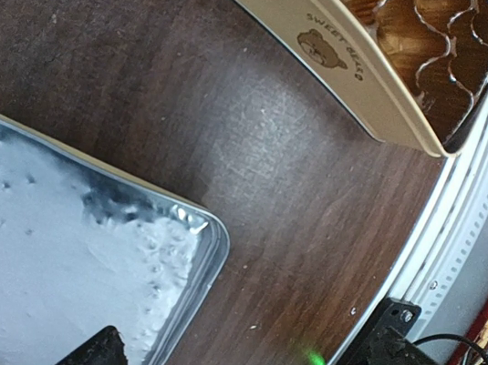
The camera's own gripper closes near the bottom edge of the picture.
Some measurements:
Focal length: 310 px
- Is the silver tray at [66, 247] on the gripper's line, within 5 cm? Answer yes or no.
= No
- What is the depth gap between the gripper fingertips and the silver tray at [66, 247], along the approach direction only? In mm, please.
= 50
